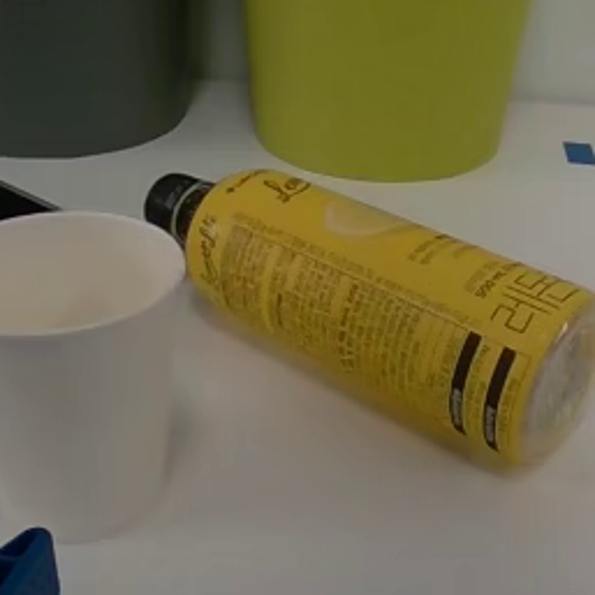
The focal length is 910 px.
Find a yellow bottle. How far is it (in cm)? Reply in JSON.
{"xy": [447, 339], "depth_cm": 29.8}
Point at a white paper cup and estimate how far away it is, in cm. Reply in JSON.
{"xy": [61, 360], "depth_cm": 23.5}
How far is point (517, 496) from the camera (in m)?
0.310
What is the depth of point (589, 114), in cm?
66.5
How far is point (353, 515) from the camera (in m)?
0.298
